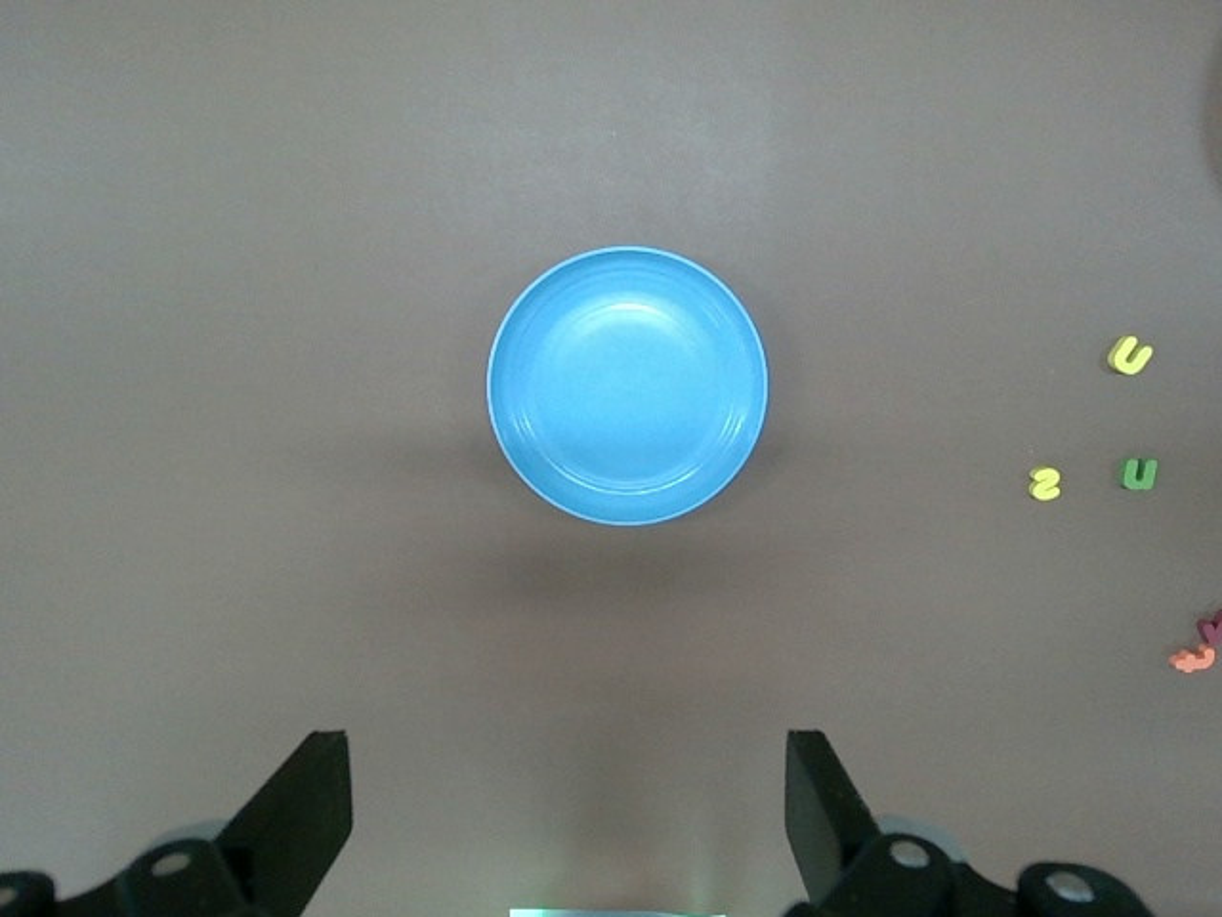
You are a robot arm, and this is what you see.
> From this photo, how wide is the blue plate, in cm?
19.7 cm.
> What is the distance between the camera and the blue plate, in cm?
53.6 cm.
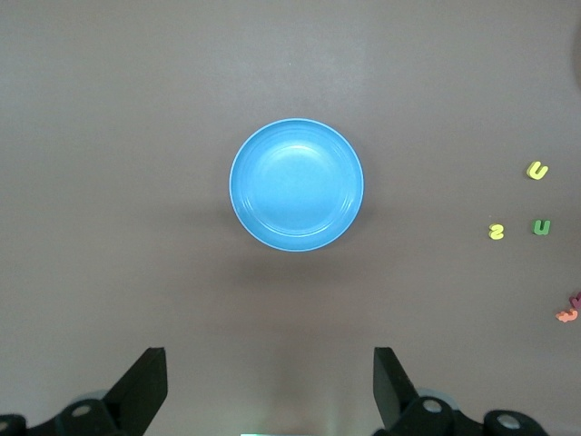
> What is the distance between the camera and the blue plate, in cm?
53.3 cm.
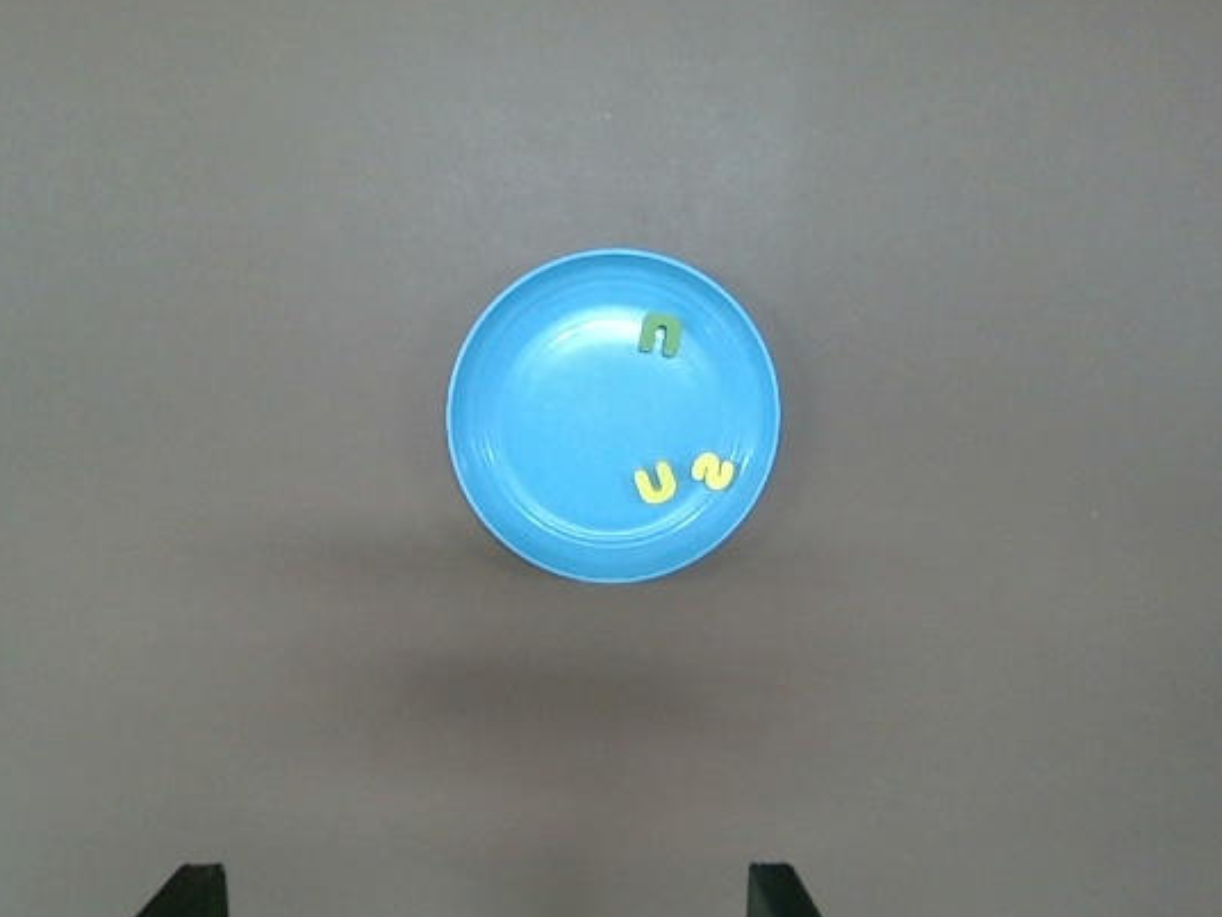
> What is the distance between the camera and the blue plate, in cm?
54.1 cm.
